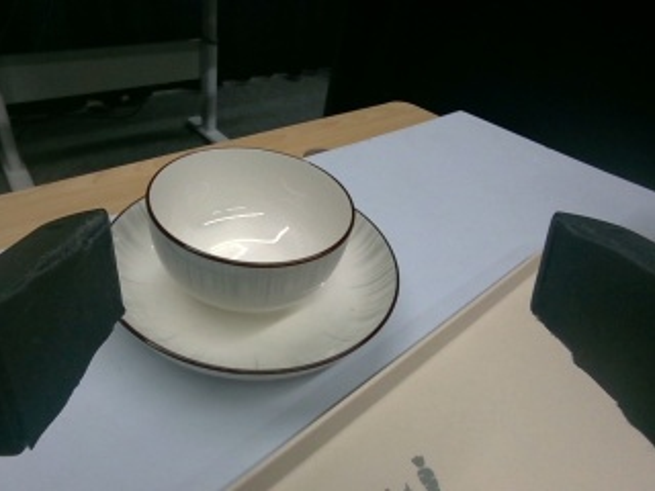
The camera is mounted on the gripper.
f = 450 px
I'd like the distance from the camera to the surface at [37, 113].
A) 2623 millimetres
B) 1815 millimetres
B
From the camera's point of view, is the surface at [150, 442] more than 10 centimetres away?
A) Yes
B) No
A
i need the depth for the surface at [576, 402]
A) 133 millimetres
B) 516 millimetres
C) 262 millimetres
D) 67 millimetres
C
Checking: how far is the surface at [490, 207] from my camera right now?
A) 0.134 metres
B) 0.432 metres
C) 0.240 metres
B
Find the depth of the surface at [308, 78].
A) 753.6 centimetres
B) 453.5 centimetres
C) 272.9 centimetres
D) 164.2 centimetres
C
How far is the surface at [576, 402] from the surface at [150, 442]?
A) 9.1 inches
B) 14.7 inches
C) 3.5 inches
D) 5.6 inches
A
